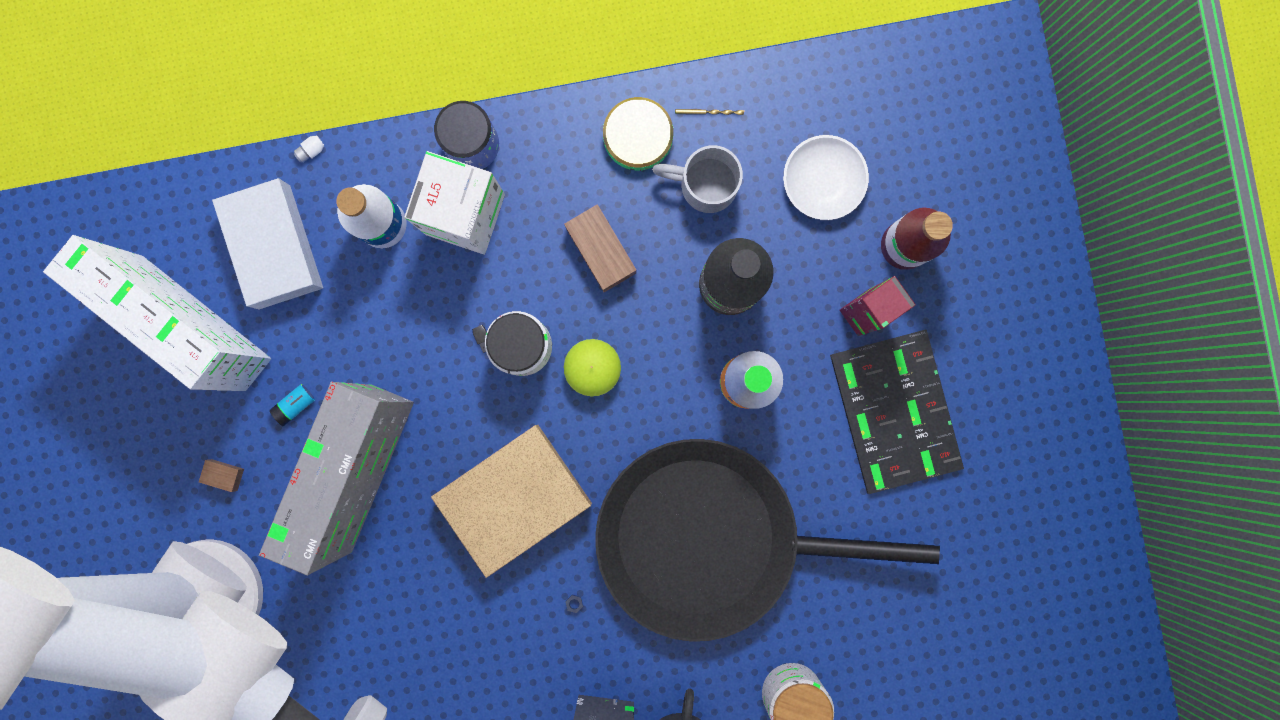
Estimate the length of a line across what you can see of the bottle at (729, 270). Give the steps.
True span ≈ 7.3 cm
Edge pixels: (711, 252), (758, 299)
Span in the image = √((758 − 711)² + (299 − 252)²) = 66 px
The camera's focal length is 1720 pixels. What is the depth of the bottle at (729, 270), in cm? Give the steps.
Distance from the camera = focal length × true span / span in the image = 1720 × 7.3 / 66 = 190.2 cm
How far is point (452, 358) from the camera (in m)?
2.08
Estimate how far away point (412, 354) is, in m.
2.08
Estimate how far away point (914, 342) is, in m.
2.07
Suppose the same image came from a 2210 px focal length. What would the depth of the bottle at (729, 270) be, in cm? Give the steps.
Distance from the camera = focal length × true span / span in the image = 2210 × 7.3 / 66 = 244.4 cm
